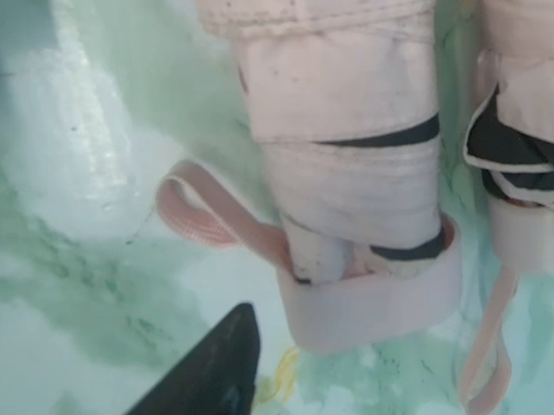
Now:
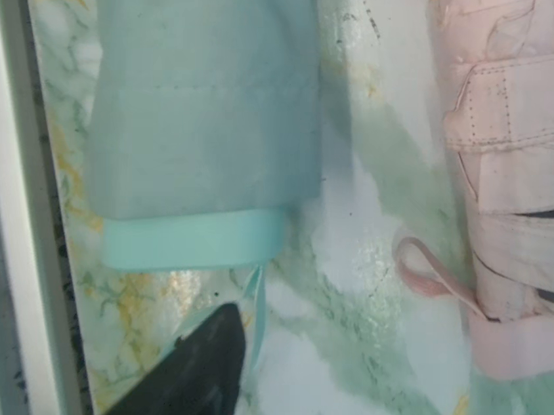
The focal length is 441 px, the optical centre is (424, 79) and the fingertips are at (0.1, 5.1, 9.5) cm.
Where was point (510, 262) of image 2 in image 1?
[316, 210]
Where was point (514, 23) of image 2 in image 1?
out of view
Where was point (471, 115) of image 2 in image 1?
out of view
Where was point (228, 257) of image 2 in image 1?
out of view
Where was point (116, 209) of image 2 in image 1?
out of view
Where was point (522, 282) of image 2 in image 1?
[337, 236]
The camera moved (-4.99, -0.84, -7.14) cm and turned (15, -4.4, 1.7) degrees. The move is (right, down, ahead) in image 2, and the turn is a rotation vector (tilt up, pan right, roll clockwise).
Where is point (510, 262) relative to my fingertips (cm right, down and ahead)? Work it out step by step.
Same point in image 1: (316, 210)
Lens distortion: small
With the camera's turn undone = (316, 210) rotated by (-15, 4.4, -1.7) degrees = (347, 349)
Parallax in x = 347 - 510 = -163 px
Pixels from centre = 347 - 424 = -77 px
Depth = (focal length · move right - pixels from centre · move ahead) / parallax = (441 · (-4.99) - (-77) · (-7.14)) / (-163) = (-2200.59 - 549.78) / (-163) = -2750.37 / (-163) = 16.9 cm
Right of the camera ≈ 3.3 cm
Down from the camera ≈ 6.6 cm
Offset = (right, down, depth) - fingertips = (3.3, 6.6, 16.9) - (0.1, 5.1, 9.5) = (3.2, 1.5, 7.4) cm
Between the fingers? no
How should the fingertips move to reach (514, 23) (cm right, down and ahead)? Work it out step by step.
Same point in image 1: out of view, so can't triangulate
Estimated depth ≈ 15.7 cm
Right of the camera ≈ 3.2 cm
Down from the camera ≈ -1.8 cm
Offset = (right, down, depth) - fingertips = (3.2, -1.8, 15.7) - (0.1, 5.1, 9.5) = (3.1, -6.9, 6.2) cm
Between the fingers? no
